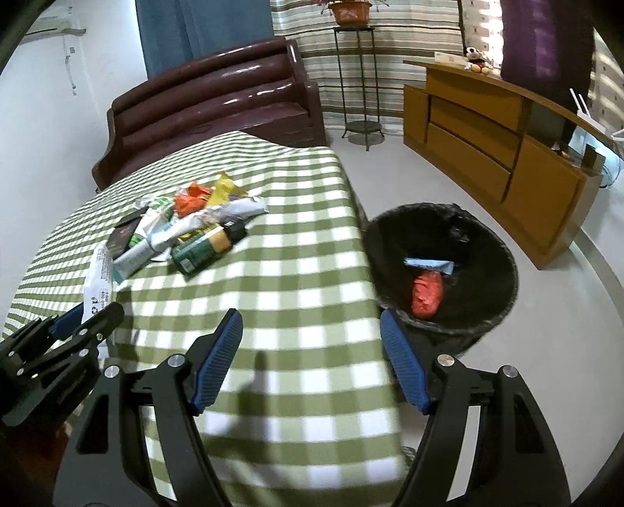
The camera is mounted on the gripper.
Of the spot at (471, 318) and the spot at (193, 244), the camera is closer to the spot at (193, 244).
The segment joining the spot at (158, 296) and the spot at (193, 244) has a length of 2.4 in.
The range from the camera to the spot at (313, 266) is 7.0 in.
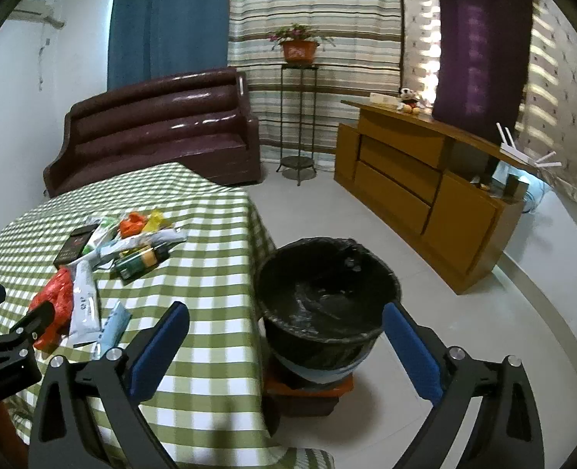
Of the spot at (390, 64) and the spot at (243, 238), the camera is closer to the spot at (243, 238).
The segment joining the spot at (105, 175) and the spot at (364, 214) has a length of 73.1 in.
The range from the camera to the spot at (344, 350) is 10.7 in.
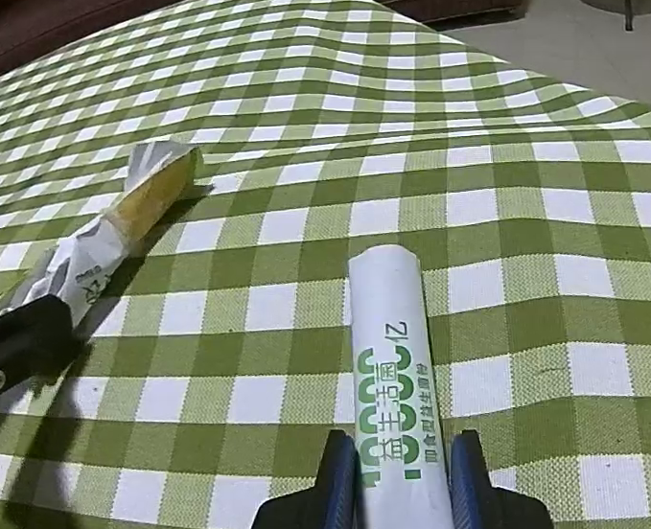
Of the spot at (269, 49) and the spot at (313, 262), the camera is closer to the spot at (313, 262).
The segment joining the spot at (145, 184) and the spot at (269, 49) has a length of 6.6 in.
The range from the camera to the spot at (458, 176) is 7.0 in.
